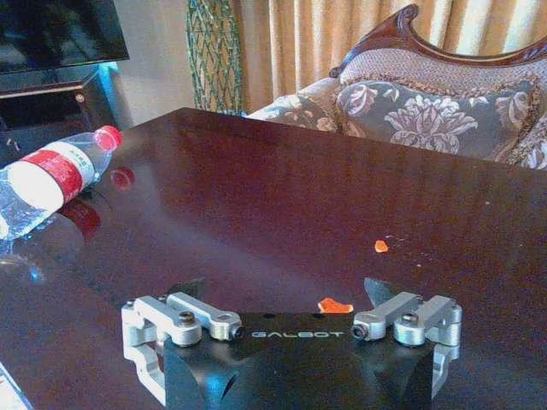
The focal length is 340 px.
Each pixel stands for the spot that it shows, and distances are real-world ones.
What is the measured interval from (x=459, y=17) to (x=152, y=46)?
1.96m

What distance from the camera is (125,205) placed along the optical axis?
1.250 ft

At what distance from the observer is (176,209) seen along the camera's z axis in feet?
1.20

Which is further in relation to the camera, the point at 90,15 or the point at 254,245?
the point at 90,15

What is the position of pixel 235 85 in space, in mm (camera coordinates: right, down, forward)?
(-204, -737, 2014)

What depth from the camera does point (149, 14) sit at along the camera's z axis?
2.31 metres

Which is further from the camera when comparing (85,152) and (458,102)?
(458,102)

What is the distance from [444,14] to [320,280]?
1.97m

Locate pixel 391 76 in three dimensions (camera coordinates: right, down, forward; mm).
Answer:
(485, -524, 1324)

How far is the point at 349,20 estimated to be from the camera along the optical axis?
1.99 m

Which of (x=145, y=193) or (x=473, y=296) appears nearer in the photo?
(x=473, y=296)

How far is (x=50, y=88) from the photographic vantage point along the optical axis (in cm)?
179.1

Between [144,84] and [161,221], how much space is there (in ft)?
7.89

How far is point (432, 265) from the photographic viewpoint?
10.48 inches

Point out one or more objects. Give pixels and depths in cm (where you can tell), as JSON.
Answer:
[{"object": "plastic water bottle", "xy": [51, 179]}, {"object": "tabletop", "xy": [256, 196], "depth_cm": 37.1}, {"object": "orange scrap", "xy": [335, 305], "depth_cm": 23.9}]

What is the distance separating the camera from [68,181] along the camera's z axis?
1.172 ft

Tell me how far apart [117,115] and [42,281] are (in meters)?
2.47

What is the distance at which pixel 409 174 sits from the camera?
38.2 centimetres
